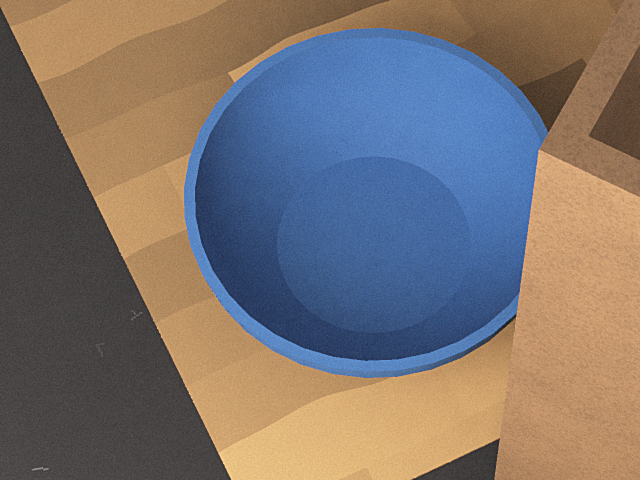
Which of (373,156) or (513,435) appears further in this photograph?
(373,156)

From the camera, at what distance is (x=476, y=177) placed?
67.8cm

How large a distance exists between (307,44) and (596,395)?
171 mm

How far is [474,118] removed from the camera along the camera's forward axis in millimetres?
675

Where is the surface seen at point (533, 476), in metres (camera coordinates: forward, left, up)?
(0.603, -0.054, -0.060)

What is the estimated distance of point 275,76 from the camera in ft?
2.192

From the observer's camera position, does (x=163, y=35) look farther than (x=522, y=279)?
Yes

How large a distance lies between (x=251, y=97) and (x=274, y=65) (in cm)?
1.1

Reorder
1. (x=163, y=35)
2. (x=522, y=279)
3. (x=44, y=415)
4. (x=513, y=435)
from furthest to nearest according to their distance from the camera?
(x=163, y=35)
(x=44, y=415)
(x=513, y=435)
(x=522, y=279)

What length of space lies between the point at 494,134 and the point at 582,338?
168 millimetres

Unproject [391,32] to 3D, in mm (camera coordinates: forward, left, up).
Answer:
(667, -20, 58)

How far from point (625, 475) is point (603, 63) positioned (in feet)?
0.483

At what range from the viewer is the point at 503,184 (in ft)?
2.205

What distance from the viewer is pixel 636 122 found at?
1.649 feet

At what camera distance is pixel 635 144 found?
51.8 cm

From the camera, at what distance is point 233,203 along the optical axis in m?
0.670

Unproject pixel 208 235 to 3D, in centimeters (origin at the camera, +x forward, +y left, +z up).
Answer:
(65.5, 3.1, 0.1)

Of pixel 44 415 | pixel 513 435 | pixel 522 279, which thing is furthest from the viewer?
pixel 44 415

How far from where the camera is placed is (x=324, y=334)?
2.170 ft

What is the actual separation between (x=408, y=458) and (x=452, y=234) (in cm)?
6.7

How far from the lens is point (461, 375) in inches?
26.12

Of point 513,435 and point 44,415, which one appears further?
point 44,415
